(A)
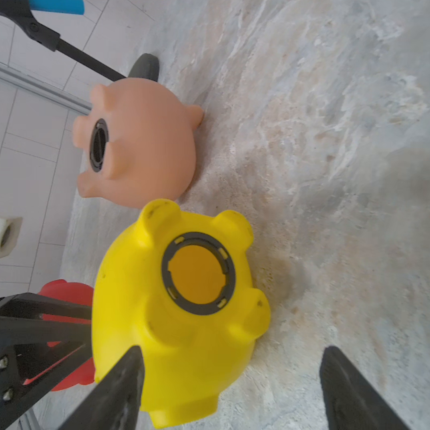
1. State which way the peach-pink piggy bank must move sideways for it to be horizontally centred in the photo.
right
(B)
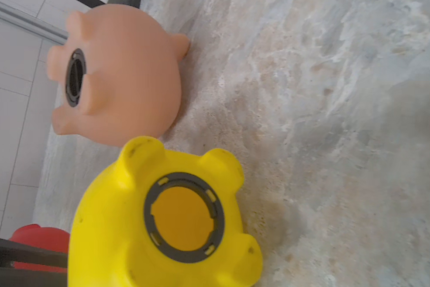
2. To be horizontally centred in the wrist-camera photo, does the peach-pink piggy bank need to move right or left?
right
